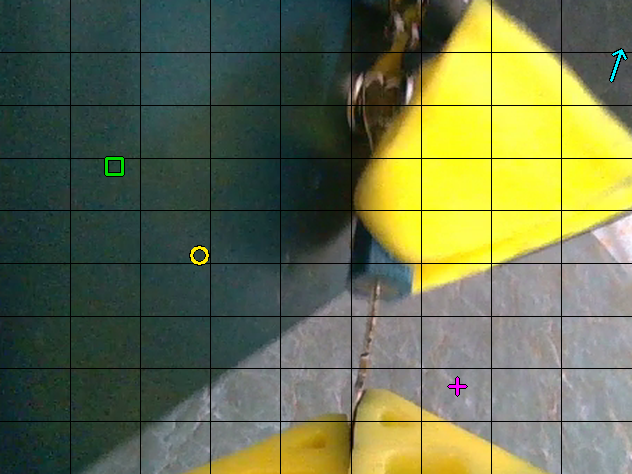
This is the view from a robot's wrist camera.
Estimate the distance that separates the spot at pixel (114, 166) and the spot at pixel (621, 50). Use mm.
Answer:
72
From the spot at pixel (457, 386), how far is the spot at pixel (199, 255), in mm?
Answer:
234
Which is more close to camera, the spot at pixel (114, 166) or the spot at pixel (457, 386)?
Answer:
spot at pixel (114, 166)
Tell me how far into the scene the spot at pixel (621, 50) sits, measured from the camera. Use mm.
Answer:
78
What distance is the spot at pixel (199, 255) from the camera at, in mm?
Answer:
74
